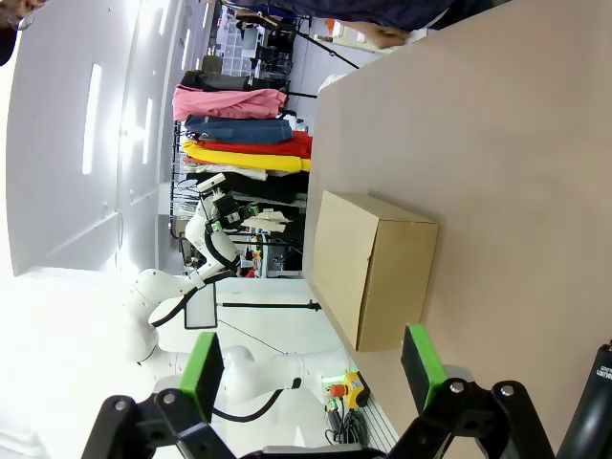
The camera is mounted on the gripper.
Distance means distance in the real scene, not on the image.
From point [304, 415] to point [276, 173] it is 1.33 meters.
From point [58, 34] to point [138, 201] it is 3.22 meters.
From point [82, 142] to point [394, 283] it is 3.35 meters.
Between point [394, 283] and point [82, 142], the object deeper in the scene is point [82, 142].
